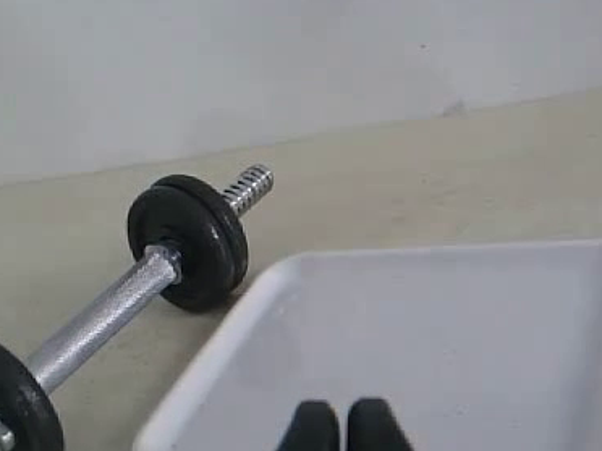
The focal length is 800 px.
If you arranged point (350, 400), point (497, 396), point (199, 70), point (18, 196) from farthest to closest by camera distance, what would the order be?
point (18, 196) → point (199, 70) → point (350, 400) → point (497, 396)

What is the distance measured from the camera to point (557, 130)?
602 millimetres

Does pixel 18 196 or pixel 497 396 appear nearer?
pixel 497 396

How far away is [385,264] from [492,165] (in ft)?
0.426

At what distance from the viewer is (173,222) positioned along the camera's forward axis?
531 millimetres

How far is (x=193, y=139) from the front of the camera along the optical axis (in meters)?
0.823

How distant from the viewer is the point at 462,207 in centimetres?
55.5

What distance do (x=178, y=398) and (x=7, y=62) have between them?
518 millimetres

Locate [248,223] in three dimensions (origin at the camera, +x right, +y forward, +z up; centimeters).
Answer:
(-4.3, 66.0, 0.1)

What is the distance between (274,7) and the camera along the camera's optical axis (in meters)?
0.698

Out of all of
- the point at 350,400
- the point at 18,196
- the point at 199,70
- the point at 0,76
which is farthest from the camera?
the point at 18,196

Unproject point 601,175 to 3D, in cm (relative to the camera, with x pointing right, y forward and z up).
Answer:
(20.0, 52.3, 3.3)

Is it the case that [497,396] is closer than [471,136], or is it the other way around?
[497,396]

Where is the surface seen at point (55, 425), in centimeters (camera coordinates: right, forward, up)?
(-12.9, 43.2, -10.7)

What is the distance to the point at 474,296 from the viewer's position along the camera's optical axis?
0.459 m

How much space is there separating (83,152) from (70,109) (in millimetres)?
54

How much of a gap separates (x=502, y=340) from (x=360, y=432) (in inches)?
13.10

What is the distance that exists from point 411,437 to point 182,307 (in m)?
0.231

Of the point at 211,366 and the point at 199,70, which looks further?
the point at 199,70

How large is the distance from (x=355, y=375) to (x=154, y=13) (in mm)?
447

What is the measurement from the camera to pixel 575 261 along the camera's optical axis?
45.1cm

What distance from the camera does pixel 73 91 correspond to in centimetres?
84.1

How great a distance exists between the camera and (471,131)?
2.144 ft
